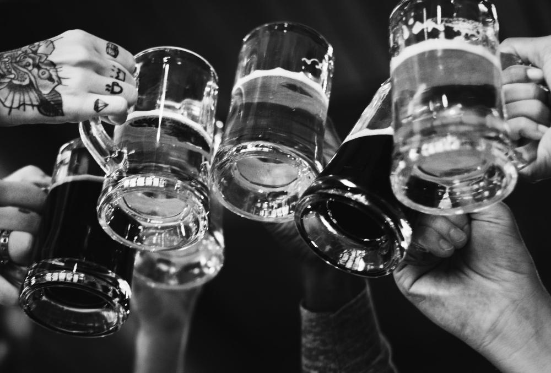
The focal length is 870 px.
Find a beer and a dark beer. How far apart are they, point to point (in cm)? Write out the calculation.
Beer: at (448, 109), depth: about 53.2 cm
Dark beer: at (358, 200), depth: about 57.5 cm
Difference in the image plane: about 7.6 cm
Depth difference = 57.5 - 53.2 = 4.3 cm
Total distance = sqrt(difference in the image plane^2 + depth difference^2) = sqrt(7.6^2 + 4.3^2) = 8.7 cm
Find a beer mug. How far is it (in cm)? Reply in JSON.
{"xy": [158, 154], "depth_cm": 62.8}
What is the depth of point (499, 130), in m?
0.534
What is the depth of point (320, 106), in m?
0.638
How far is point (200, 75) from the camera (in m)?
0.693
